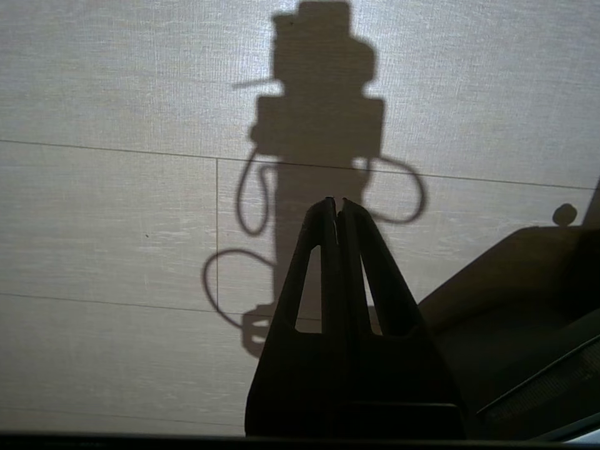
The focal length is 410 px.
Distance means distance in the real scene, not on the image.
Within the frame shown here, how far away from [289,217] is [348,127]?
0.386 ft

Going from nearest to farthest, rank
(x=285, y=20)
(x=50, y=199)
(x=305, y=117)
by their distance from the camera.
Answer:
(x=285, y=20), (x=305, y=117), (x=50, y=199)

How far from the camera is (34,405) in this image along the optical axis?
585 millimetres

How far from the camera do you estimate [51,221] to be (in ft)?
1.53

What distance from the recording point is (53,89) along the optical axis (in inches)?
16.11

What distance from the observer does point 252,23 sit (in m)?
0.38

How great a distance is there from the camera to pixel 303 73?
39.9 cm

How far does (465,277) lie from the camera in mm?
482

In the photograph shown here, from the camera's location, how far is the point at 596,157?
1.393 feet

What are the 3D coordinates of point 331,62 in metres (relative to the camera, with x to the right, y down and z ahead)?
(0.030, -0.158, 0.395)

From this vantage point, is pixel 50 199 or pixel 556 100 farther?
pixel 50 199

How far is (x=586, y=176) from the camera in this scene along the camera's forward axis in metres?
0.43

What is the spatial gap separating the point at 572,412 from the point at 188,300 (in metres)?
0.40

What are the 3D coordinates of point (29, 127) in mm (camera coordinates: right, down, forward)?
(-285, -103, 425)

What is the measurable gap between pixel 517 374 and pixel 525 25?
31.4 cm

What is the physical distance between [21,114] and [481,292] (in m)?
0.55

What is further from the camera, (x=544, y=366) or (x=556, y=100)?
(x=556, y=100)

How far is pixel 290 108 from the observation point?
0.41 meters

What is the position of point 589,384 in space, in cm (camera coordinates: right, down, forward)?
(19.5, 10.8, 26.8)

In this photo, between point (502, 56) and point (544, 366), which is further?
point (502, 56)

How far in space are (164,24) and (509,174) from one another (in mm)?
382

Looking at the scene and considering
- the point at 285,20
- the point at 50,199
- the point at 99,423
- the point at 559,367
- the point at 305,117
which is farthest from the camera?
the point at 99,423

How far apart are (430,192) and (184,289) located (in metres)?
0.31
